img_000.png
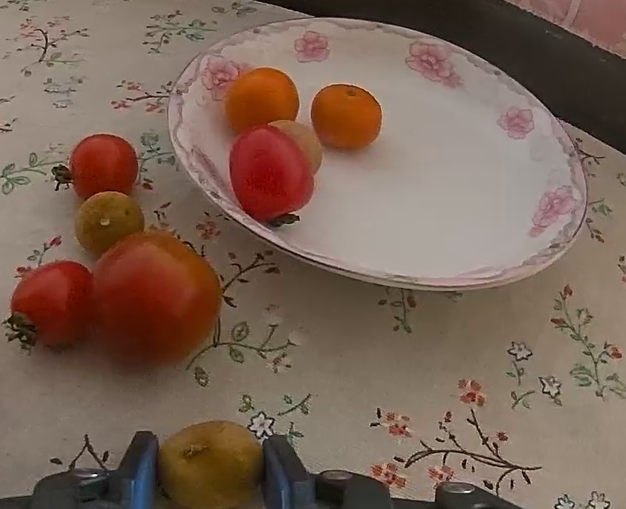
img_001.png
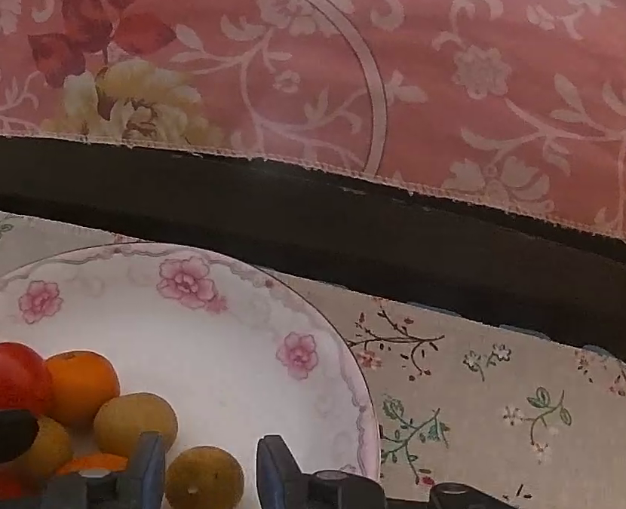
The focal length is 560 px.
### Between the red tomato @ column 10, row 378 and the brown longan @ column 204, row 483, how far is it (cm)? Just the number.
7.0

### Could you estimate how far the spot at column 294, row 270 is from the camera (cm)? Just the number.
27.1

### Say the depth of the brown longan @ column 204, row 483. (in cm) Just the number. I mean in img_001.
15.8

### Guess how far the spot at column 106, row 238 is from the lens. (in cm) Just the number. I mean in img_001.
27.9

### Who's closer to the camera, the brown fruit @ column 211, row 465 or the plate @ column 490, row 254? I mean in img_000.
brown fruit

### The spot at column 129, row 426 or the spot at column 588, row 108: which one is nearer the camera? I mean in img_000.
spot at column 129, row 426

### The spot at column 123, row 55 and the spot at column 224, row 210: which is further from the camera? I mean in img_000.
spot at column 123, row 55

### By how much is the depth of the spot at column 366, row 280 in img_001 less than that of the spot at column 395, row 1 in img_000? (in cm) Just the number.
5.7

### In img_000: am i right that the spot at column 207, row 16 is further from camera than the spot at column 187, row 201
Yes

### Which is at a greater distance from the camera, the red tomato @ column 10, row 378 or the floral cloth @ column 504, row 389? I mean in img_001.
floral cloth

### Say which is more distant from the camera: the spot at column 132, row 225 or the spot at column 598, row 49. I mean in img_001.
spot at column 132, row 225

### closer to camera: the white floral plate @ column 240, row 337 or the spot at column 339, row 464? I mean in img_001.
spot at column 339, row 464

